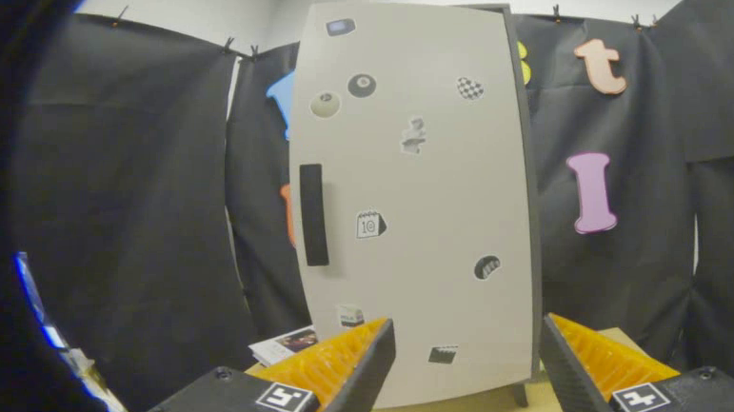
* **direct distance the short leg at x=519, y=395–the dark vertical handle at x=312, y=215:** 0.551m
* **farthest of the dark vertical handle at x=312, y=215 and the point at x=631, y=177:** the point at x=631, y=177
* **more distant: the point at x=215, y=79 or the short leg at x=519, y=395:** the point at x=215, y=79
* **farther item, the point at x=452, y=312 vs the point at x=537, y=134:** the point at x=537, y=134
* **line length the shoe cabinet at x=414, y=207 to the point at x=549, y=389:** 0.550m
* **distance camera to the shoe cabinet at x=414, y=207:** 0.414m
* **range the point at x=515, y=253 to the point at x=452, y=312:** 0.139m
